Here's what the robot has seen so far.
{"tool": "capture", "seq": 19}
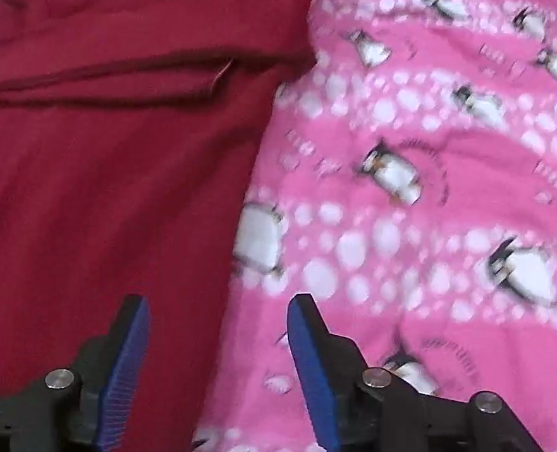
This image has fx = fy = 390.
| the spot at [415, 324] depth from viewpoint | 210 mm |
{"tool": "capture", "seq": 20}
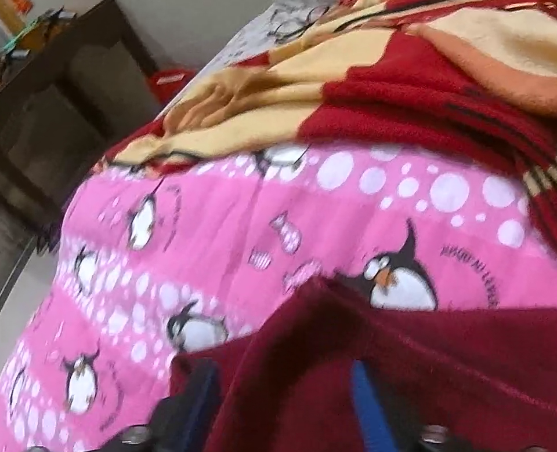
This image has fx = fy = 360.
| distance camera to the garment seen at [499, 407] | 92 mm |
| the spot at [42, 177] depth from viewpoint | 1906 mm |
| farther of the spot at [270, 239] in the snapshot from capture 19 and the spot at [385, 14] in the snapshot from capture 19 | The spot at [385, 14] in the snapshot from capture 19 |
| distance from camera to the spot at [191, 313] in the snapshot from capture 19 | 190 mm |
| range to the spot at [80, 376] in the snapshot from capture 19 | 73 mm |
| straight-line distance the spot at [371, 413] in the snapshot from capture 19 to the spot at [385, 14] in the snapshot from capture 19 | 358 mm |
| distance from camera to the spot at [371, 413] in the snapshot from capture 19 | 74 mm |
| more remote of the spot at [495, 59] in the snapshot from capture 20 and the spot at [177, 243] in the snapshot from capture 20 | The spot at [177, 243] in the snapshot from capture 20 |
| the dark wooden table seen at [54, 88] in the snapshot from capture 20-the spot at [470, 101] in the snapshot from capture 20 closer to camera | The spot at [470, 101] in the snapshot from capture 20 |
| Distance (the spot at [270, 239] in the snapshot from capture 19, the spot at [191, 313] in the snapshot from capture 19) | 62 mm |
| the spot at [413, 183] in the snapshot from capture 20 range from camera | 166 mm |
